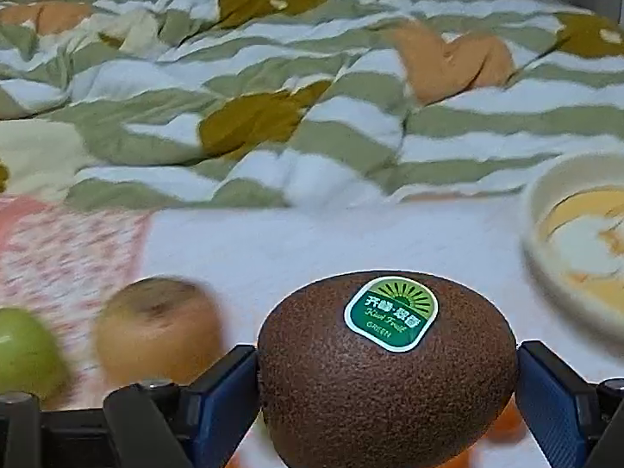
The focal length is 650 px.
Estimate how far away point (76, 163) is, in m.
0.777
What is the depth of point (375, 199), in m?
0.777
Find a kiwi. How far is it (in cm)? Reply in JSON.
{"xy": [385, 380], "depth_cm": 12.6}
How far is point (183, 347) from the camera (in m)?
0.295
